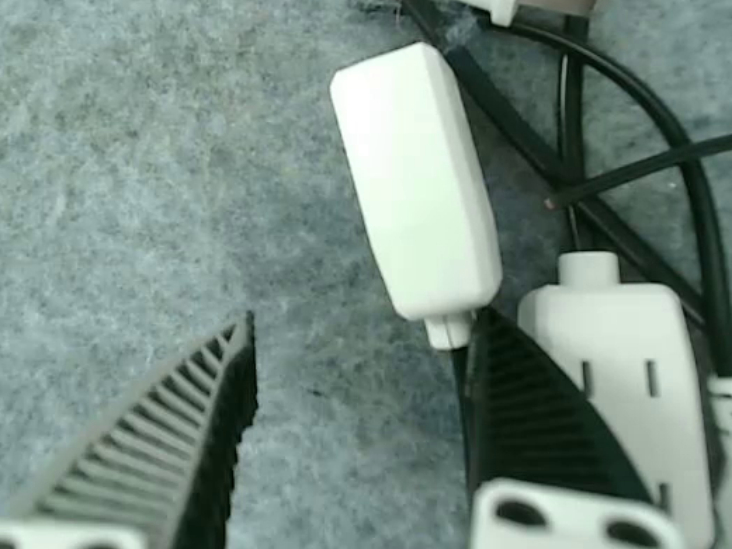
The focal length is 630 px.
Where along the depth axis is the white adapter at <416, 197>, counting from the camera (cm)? Roughly 11.6 centimetres.
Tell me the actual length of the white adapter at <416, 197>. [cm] Roughly 5.9 centimetres.
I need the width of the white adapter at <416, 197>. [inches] Roughly 0.9 inches.
